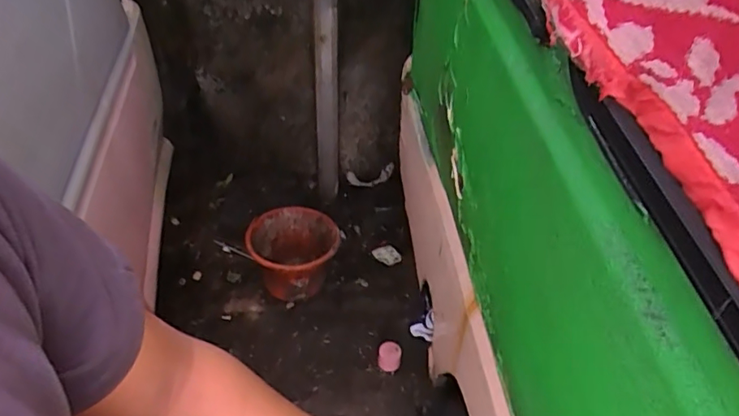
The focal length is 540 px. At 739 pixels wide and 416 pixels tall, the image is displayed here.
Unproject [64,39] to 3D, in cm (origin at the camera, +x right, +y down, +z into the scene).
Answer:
(-50.6, -27.9, 89.8)

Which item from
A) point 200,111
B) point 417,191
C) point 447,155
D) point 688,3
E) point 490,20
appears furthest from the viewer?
point 200,111

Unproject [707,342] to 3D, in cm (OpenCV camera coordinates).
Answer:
(20.7, 8.2, 33.1)

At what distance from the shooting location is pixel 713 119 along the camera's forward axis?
32.6 cm

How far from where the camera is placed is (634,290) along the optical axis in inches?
15.08

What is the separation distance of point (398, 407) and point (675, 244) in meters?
1.191

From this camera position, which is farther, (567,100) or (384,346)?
(384,346)

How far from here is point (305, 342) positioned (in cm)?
154.9

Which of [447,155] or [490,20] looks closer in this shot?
[490,20]

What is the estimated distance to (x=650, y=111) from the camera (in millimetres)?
370

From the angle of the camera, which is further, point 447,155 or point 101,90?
point 101,90

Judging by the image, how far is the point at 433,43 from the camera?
93.7cm

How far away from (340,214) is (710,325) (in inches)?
63.07

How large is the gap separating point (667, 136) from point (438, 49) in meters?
0.600

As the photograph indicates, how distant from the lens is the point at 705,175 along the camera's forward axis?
0.324 m

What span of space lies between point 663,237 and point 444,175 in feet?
1.585

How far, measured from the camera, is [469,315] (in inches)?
29.51

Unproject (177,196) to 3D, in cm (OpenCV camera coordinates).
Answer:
(-62.0, -3.8, 175.0)

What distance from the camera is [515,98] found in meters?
0.573

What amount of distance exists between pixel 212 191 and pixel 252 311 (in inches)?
18.32

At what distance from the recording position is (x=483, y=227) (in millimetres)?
681

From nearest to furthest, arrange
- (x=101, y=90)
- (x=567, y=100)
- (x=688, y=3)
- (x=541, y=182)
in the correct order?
(x=688, y=3) → (x=567, y=100) → (x=541, y=182) → (x=101, y=90)

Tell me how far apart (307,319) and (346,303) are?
5.18 inches
